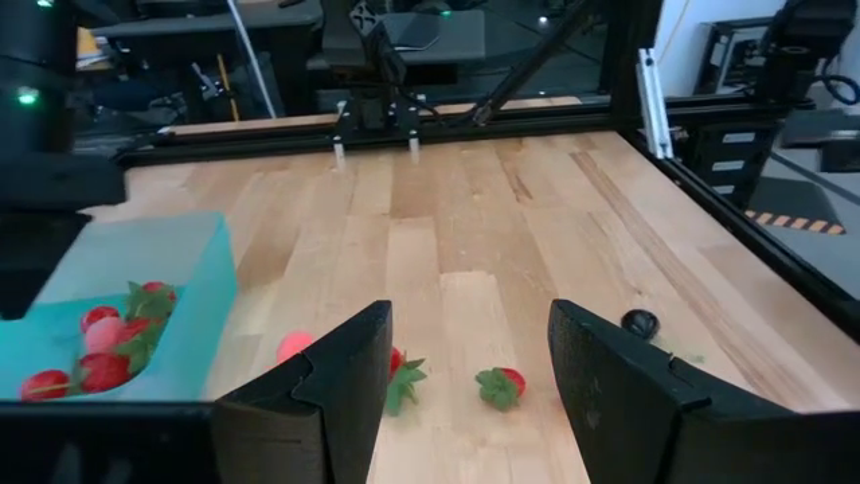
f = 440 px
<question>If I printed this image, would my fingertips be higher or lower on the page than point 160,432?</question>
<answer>Higher</answer>
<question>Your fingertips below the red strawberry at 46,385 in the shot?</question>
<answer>No</answer>
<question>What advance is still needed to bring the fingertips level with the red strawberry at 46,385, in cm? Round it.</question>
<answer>Approx. 13 cm</answer>
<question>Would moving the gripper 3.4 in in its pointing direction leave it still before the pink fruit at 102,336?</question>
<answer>Yes</answer>
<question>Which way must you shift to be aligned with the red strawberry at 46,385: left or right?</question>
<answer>Left</answer>
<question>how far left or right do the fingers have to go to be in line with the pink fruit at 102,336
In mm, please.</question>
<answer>Left: 246 mm</answer>
